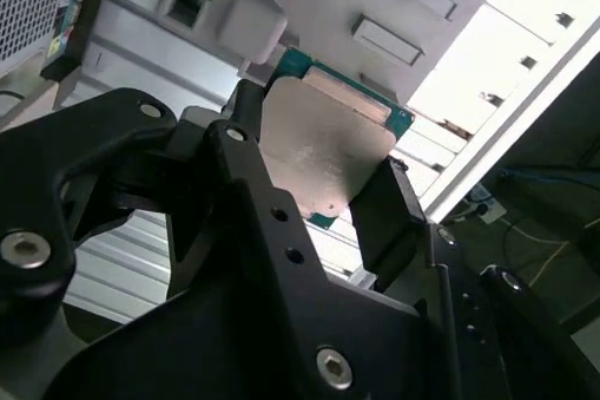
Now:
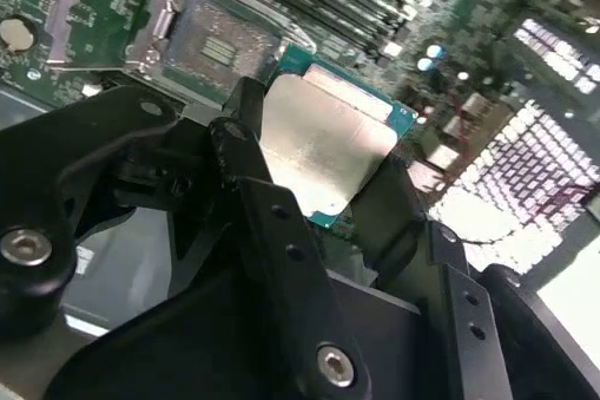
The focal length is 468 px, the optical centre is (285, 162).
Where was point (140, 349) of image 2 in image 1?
on the gripper
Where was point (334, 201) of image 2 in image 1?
moved
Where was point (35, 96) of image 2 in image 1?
out of view
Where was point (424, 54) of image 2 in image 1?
out of view
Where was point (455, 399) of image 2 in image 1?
on the gripper
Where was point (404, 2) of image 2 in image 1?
out of view
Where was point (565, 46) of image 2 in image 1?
out of view
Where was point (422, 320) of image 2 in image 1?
on the gripper
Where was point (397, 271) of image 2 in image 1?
on the gripper
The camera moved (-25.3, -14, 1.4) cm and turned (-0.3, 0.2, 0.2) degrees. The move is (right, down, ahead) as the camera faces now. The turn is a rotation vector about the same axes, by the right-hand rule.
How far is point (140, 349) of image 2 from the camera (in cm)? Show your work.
Same point in image 1: it moves with the camera, so can't triangulate
Estimated depth ≈ 6.1 cm
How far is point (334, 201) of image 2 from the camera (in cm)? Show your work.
Same point in image 1: it moved, so can't triangulate
Estimated depth ≈ 15.0 cm
